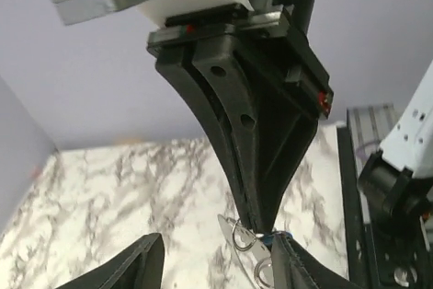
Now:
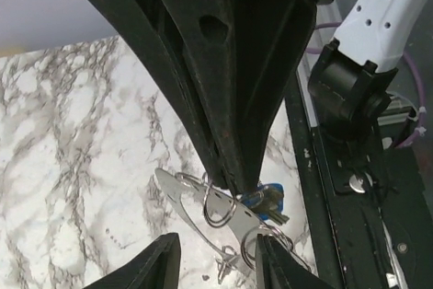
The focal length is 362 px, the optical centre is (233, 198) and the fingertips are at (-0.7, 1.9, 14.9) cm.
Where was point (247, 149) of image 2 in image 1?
[266, 198]
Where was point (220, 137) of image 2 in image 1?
[248, 187]
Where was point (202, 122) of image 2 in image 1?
[238, 177]
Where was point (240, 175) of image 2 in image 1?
[259, 216]
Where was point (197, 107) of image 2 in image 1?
[236, 166]
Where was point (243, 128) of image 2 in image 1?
[263, 183]
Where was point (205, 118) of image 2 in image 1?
[240, 174]
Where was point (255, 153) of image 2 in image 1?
[272, 204]
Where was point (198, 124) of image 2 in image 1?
[235, 178]
